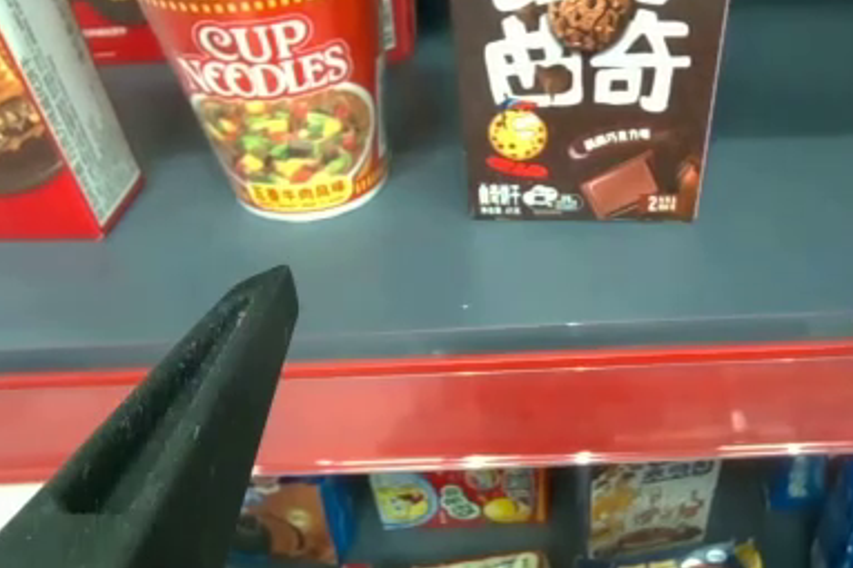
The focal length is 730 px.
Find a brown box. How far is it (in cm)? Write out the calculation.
Pixel: (586, 61)
Edge pixels: (459, 74), (718, 74)
Span in pixels = 718 − 459 = 259 px
True span ≈ 8.6 cm
Depth = focal length × true span / span in pixels = 730 × 8.6 / 259 = 24.2 cm
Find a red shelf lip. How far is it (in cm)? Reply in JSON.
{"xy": [522, 408], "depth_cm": 23.7}
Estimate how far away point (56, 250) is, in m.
0.276
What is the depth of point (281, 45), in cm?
23.5
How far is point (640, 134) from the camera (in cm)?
25.4
